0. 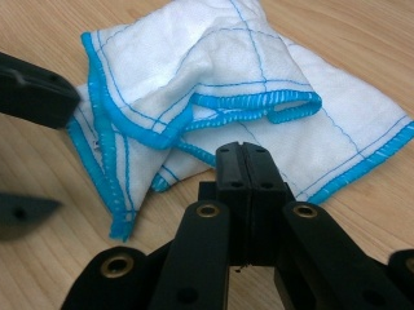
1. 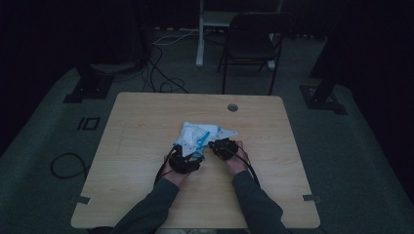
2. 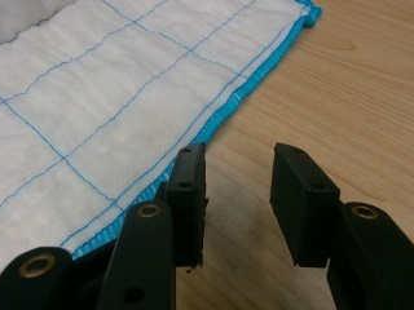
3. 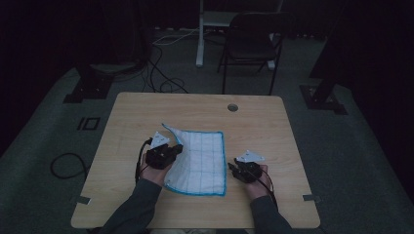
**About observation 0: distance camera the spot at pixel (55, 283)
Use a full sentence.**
The distance between the camera and the spot at pixel (55, 283) comes out to 11.7 centimetres.

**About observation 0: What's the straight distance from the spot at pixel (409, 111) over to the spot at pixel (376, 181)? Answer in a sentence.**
The direct distance between the spot at pixel (409, 111) and the spot at pixel (376, 181) works out to 6.6 centimetres.

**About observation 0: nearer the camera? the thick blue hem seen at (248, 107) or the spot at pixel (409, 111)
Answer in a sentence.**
Measured from the camera, the closer of the thick blue hem seen at (248, 107) and the spot at pixel (409, 111) is the thick blue hem seen at (248, 107).

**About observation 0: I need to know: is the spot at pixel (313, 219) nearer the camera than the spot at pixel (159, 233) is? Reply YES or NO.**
YES

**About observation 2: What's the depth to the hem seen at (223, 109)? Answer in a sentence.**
The hem seen at (223, 109) appears at a camera distance of 14.1 centimetres.

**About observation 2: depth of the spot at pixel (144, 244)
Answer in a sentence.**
From the lens, the spot at pixel (144, 244) is about 5.7 centimetres away.

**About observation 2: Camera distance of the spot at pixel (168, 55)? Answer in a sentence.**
The spot at pixel (168, 55) is at a depth of 16.5 centimetres.

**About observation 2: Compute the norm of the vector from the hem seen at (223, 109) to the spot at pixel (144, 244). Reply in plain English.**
Straight-line distance, the hem seen at (223, 109) to the spot at pixel (144, 244): 9.6 centimetres.

